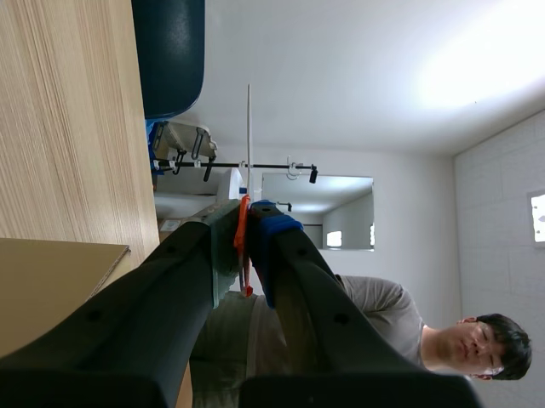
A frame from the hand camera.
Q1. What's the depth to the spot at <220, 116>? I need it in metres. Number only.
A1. 1.99

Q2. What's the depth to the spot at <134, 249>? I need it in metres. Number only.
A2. 0.47

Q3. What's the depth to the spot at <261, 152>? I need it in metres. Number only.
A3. 2.50

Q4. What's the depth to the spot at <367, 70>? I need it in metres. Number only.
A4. 1.48

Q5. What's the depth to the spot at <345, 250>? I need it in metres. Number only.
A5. 2.43

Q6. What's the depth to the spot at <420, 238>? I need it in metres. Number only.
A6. 2.42

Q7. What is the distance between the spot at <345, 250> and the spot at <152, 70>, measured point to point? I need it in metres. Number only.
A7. 2.12

